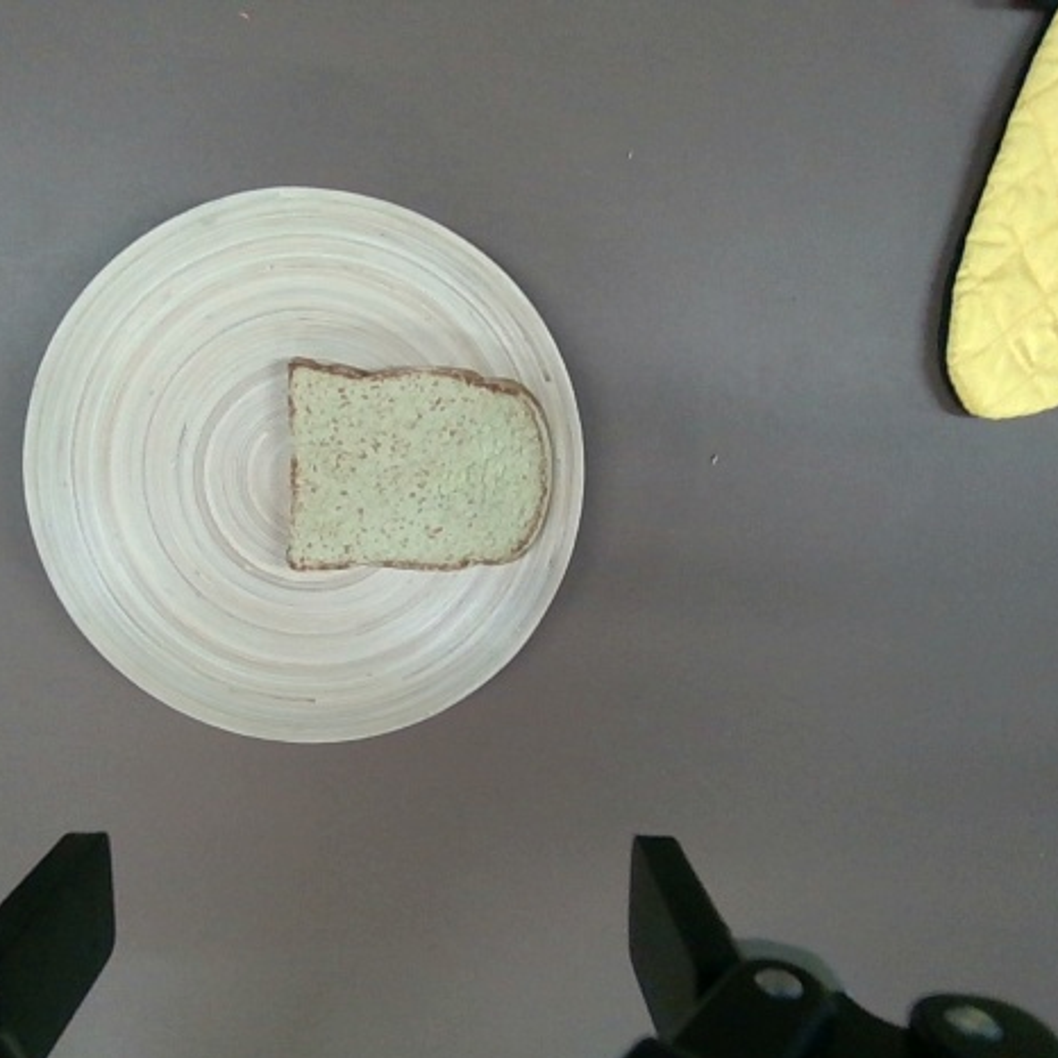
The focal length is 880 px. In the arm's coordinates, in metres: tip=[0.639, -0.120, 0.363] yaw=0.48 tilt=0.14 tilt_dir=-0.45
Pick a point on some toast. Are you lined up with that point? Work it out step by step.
Toast: at (421, 466)
Spot straight below the gripper: (358, 547)
Error right in the image ≈ 0.036 m
Error up in the image ≈ 0.045 m
Image right, in the arm's axes = (cos(yaw), sin(yaw)) = (cos(0.48), sin(0.48)) = (0.887, 0.462)
Image up, in the arm's axes = (-sin(yaw), cos(yaw)) = (-0.462, 0.887)
Move = error right × image right + error up × image up = 0.036 × (0.887, 0.462) + 0.045 × (-0.462, 0.887) = (0.011, 0.057) m
Goal = tip + move = (0.639, -0.120) + (0.011, 0.057) = (0.650, -0.063) m
Length of the move = √(0.011² + 0.057²) = 0.058 m
Lined up (within 0.02 m)? 0.058 ≥ 0.02, so no
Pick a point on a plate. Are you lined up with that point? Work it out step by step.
Plate: at (146, 452)
Spot straight below the gripper: (358, 547)
Error right in the image ≈ -0.115 m
Error up in the image ≈ 0.054 m
Image right, in the arm's axes = (cos(yaw), sin(yaw)) = (cos(0.48), sin(0.48)) = (0.887, 0.462)
Image up, in the arm's axes = (-sin(yaw), cos(yaw)) = (-0.462, 0.887)
Move = error right × image right + error up × image up = -0.115 × (0.887, 0.462) + 0.054 × (-0.462, 0.887) = (-0.127, -0.005) m
Goal = tip + move = (0.639, -0.120) + (-0.127, -0.005) = (0.512, -0.125) m
Length of the move = √((-0.127)² + (-0.005)²) = 0.127 m
Lined up (within 0.02 m)? 0.127 ≥ 0.02, so no
